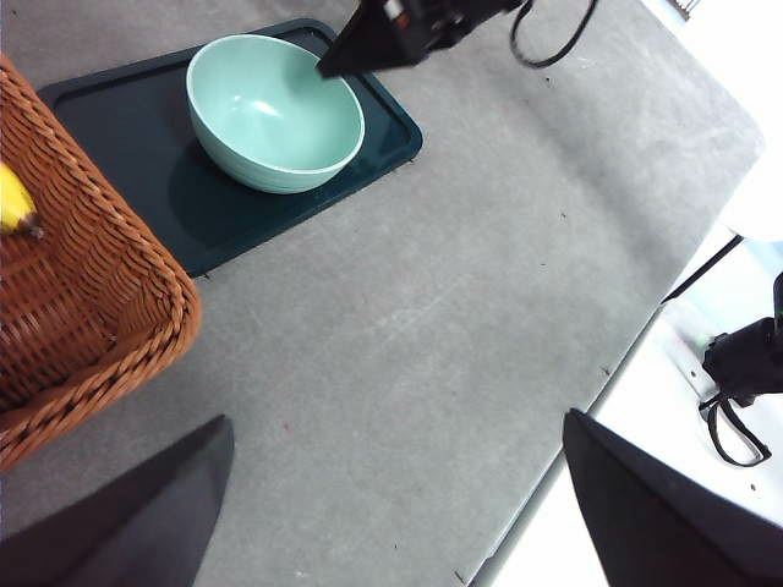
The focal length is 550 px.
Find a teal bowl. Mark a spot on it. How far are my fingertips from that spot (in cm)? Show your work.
Where the fingertips would meet: at (405, 427), depth ≈ 12.3 cm
Teal bowl: at (282, 127), depth ≈ 43.6 cm
Ahead = object depth - fingertip depth = 43.6 - 12.3 = 31.3 cm
Right of the fingertips ≈ -9.4 cm
Down from the fingertips ≈ -16.0 cm
Distance = √(ahead² + right² + down²) = √(31.3² + (-9.4)² + (-16.0)²) = 36.4 cm
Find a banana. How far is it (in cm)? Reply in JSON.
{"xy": [20, 217], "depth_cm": 28.9}
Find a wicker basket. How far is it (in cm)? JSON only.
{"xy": [102, 308], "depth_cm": 31.5}
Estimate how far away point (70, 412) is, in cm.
24.5
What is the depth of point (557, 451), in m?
0.42
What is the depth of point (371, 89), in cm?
50.9
